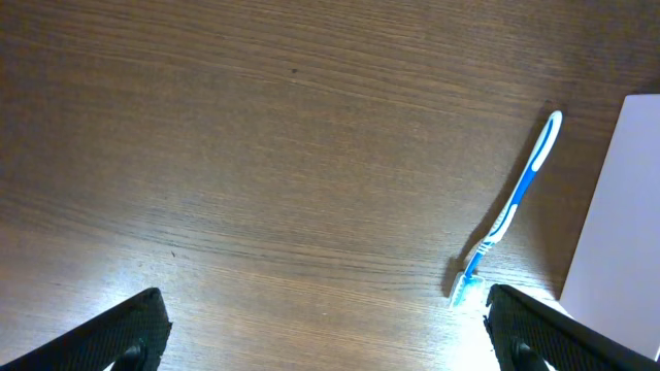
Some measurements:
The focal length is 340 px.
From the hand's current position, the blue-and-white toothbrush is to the right.
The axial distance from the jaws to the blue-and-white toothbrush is 16.3 cm.
